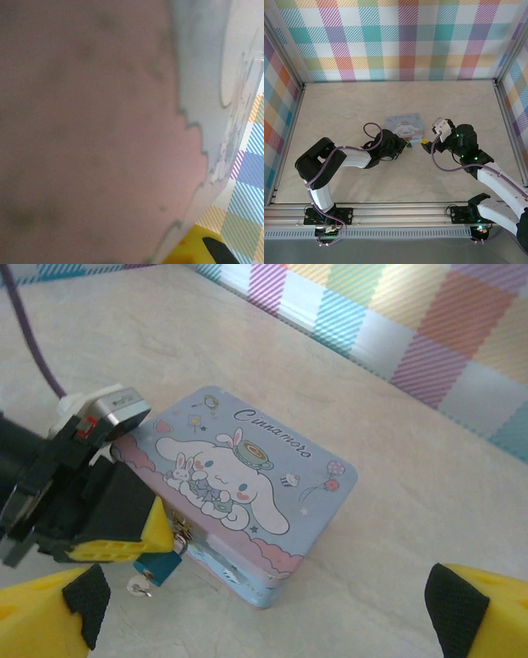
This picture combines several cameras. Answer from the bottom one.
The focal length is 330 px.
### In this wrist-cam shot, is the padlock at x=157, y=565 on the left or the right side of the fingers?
left

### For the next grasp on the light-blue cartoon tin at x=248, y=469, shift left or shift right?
left

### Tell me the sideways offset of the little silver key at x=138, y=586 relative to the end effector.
left 83 mm

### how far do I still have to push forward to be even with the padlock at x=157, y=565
100 mm

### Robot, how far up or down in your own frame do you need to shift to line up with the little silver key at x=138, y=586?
down 97 mm

